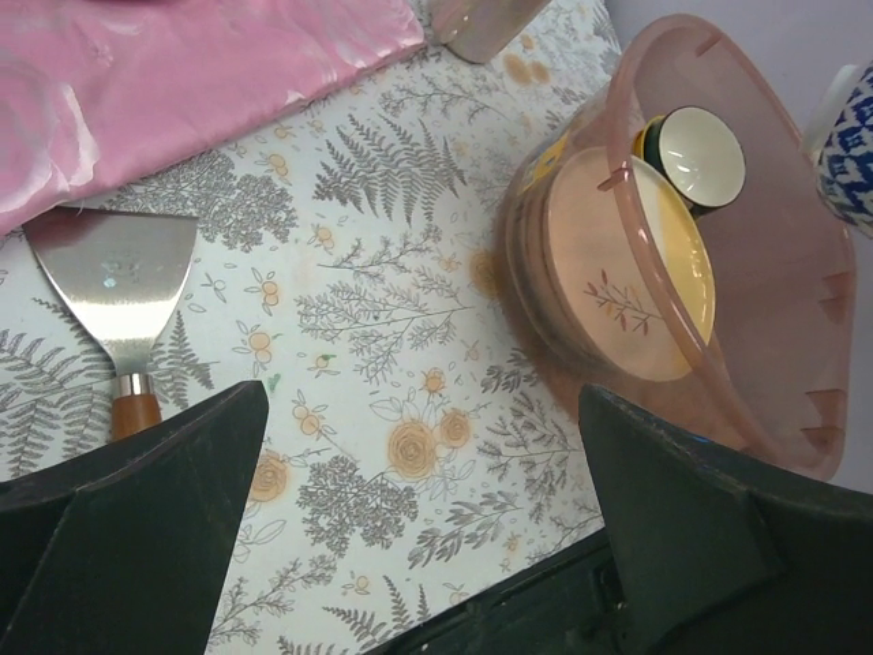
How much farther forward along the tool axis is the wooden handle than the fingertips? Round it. 0.06 m.
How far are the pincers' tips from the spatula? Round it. 0.23 m.
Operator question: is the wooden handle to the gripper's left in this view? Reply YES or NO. YES.
